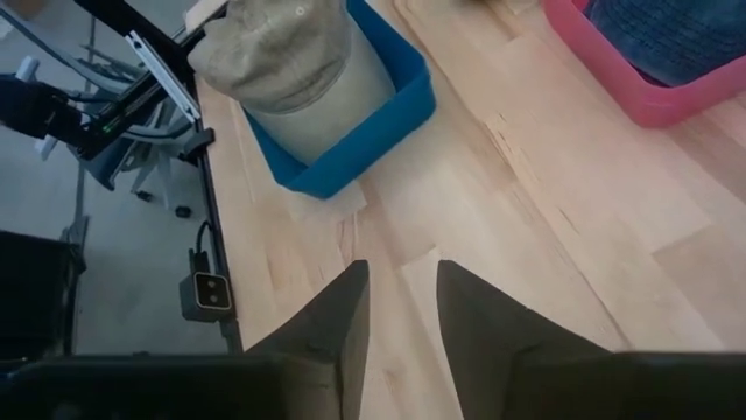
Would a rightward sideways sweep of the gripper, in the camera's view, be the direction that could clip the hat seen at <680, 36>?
yes

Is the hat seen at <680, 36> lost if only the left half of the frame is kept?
yes

